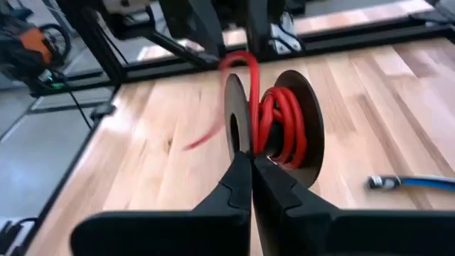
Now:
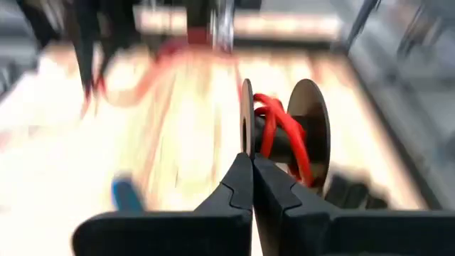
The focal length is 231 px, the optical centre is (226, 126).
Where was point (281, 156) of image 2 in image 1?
moved
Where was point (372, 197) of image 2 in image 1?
out of view
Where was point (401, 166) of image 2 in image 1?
out of view
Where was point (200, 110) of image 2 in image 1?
hidden
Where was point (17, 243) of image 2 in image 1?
out of view
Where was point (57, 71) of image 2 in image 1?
[129, 111]
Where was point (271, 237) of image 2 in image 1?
on the gripper
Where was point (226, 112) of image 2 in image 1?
hidden
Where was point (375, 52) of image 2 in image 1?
out of view
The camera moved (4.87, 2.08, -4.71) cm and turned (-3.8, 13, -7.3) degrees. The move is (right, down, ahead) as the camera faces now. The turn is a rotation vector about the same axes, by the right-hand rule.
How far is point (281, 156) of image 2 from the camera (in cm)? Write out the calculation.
Same point in image 1: it moved, so can't triangulate
Estimated depth ≈ 12.4 cm
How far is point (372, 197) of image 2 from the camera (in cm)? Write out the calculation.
Same point in image 1: out of view, so can't triangulate
Estimated depth ≈ 31.3 cm
